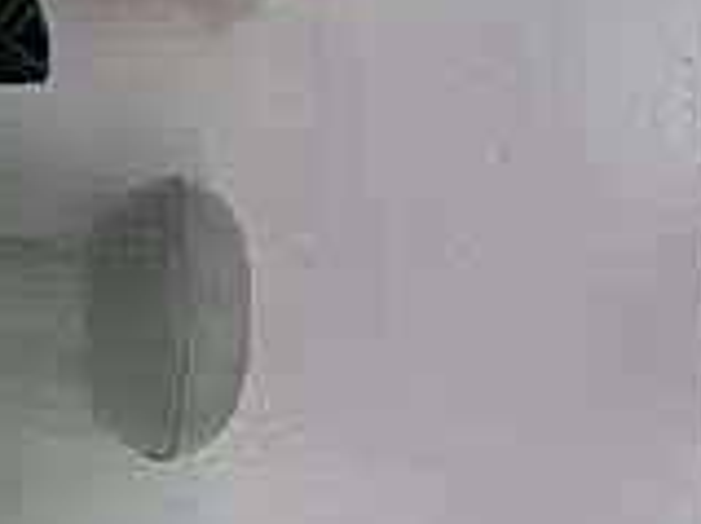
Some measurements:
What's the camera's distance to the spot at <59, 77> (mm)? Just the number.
272

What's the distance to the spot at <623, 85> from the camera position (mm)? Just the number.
478

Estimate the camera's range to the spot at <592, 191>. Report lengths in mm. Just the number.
452

